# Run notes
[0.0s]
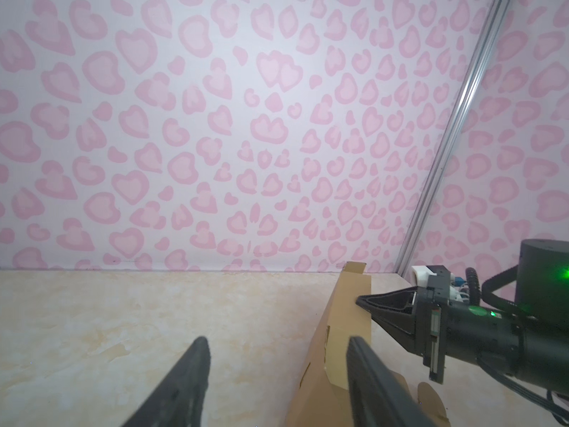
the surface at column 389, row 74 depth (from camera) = 0.68m
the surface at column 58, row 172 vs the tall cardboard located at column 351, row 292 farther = the surface at column 58, row 172
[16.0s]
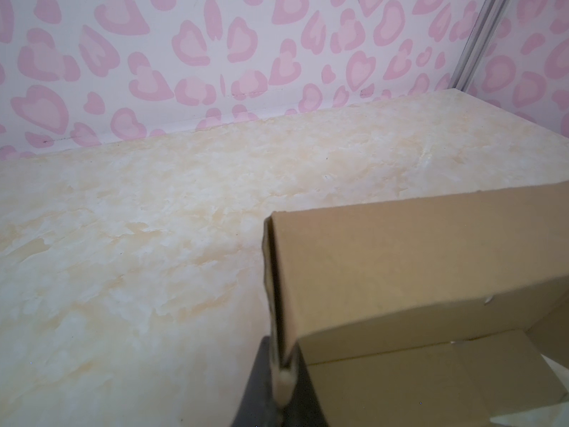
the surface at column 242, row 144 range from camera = 0.42m
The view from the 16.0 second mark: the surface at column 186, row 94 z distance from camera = 0.45m
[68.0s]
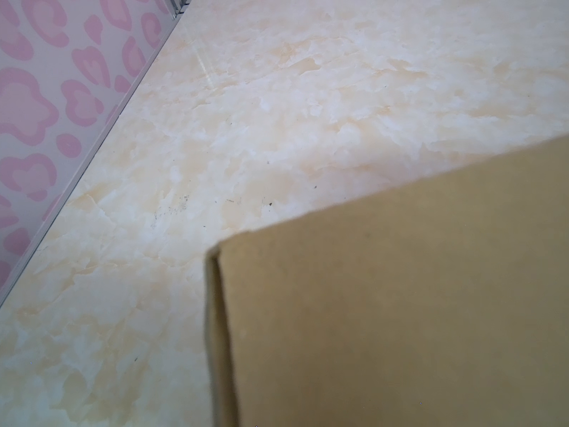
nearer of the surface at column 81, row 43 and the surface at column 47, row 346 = the surface at column 47, row 346
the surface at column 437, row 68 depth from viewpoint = 0.27m
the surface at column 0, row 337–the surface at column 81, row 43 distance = 0.39m
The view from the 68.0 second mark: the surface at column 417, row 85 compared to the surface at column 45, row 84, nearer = the surface at column 417, row 85
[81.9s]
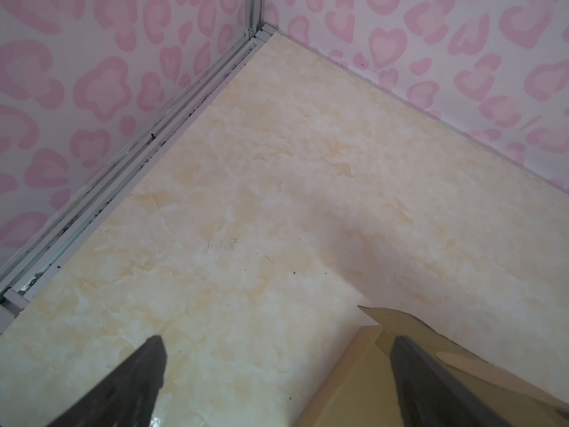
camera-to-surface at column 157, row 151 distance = 0.39m
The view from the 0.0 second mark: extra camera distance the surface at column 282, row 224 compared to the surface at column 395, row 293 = 0.39m
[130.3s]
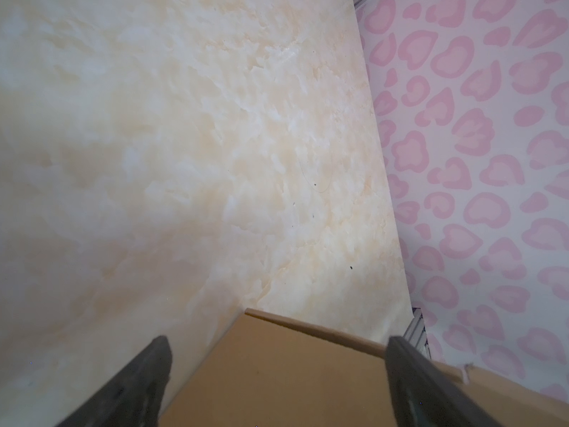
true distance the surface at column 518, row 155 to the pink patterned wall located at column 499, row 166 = 0.03m
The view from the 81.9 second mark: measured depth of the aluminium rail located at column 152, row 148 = 0.39m
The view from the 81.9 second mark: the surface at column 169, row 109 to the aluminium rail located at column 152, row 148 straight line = 0.10m
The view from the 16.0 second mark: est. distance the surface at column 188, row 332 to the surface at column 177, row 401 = 0.05m
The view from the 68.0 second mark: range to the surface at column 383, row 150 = 0.24m
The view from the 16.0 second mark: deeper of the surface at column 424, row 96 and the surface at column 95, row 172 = the surface at column 424, row 96
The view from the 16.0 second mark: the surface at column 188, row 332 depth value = 0.21m
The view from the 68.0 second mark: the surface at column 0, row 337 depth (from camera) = 0.23m
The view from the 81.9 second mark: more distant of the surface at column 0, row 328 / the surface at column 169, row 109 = the surface at column 169, row 109
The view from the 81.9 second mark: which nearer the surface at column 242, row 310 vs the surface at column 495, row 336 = the surface at column 242, row 310
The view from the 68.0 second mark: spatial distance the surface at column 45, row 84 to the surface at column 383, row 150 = 0.47m
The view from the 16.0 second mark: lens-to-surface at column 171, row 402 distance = 0.18m
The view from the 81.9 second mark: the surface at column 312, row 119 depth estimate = 0.46m
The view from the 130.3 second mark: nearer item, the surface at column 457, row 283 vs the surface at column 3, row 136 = the surface at column 3, row 136
